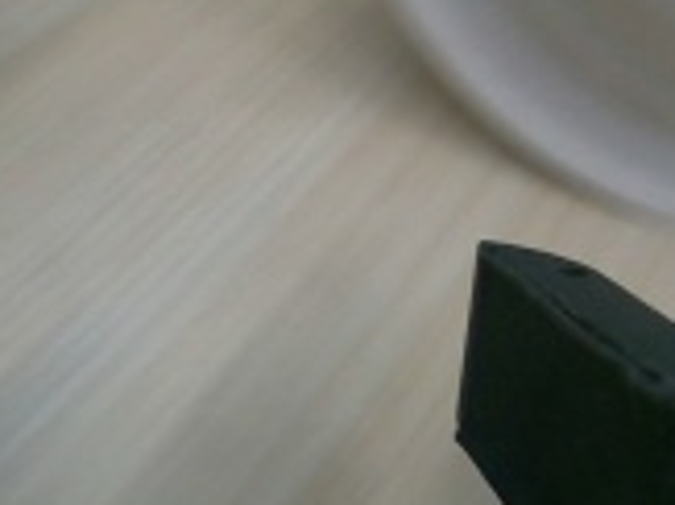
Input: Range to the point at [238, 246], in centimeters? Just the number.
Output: 14.2
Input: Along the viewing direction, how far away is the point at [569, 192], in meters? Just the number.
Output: 0.169
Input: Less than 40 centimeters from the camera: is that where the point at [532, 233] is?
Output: Yes
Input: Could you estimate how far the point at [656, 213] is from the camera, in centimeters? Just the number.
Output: 16.9
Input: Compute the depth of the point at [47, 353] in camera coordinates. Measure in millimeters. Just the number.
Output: 123
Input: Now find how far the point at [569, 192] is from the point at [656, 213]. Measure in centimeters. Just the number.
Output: 1.4
